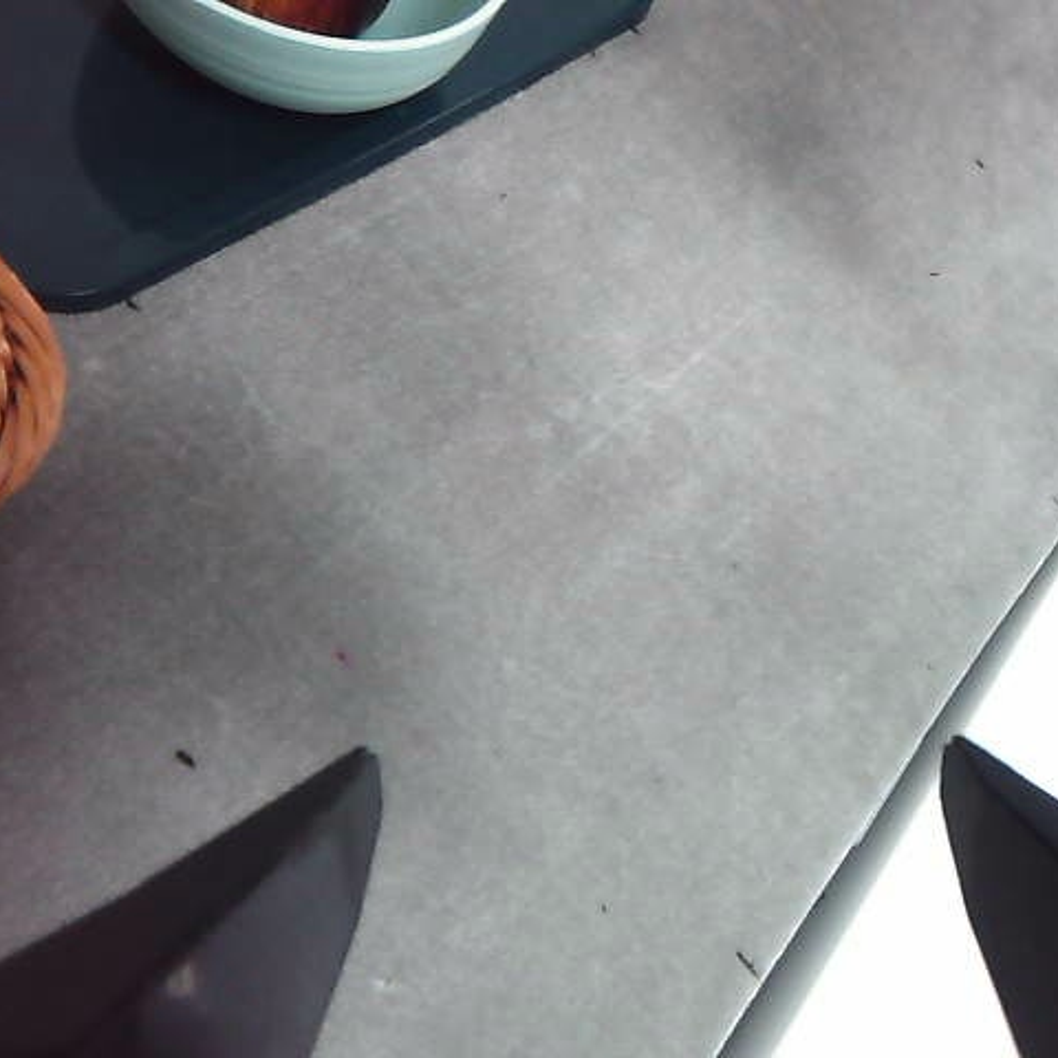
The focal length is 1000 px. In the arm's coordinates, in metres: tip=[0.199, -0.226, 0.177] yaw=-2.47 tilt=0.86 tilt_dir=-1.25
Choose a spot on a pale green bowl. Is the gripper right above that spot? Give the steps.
Pale green bowl: at (263, 60)
Going straight down, the gripper lands at: (442, 888)
Offset right in the picture: about -0.074 m
Offset up in the picture: about 0.193 m
Picture right, in the arm's axes = (cos(yaw), sin(yaw)) = (cos(-2.47), sin(-2.47)) = (-0.783, -0.622)
Picture up, in the arm's axes = (-sin(yaw), cos(yaw)) = (0.622, -0.783)
Move = offset right * picture right + offset up * picture up = -0.074 * (-0.783, -0.622) + 0.193 * (0.622, -0.783) = (0.178, -0.105) m
New position = tip + move = (0.199, -0.226) + (0.178, -0.105) = (0.377, -0.331) m
Length of the move = sqrt(0.178^2 + (-0.105)^2) = 0.207 m
Lined up (within 0.02 m)? 0.207 >= 0.02, so no
